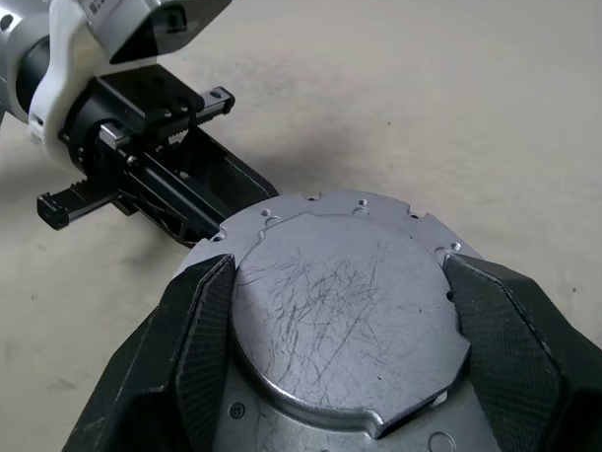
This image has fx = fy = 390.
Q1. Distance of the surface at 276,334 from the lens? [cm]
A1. Somewhere near 8.7 centimeters.

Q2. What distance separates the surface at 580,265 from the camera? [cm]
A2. I'd estimate 16.6 centimeters.

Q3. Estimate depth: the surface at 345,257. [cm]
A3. Its depth is about 10.3 centimeters.

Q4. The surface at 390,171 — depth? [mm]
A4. It's about 220 millimeters away.

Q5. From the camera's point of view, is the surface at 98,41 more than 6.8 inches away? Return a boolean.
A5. False

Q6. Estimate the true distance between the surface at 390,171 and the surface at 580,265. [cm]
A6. Close to 10.0 centimeters.

